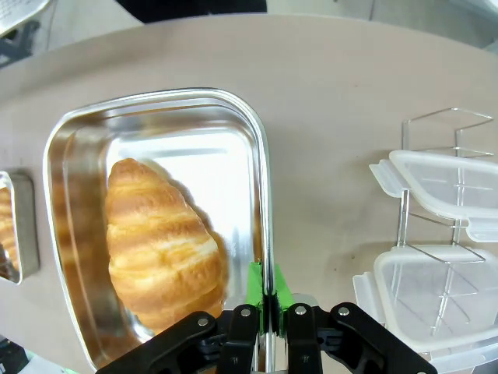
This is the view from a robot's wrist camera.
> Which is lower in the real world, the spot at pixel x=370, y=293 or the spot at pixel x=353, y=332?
The spot at pixel x=370, y=293.
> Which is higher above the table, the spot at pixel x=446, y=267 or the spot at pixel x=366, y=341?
The spot at pixel x=366, y=341.
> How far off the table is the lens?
32.9 cm.
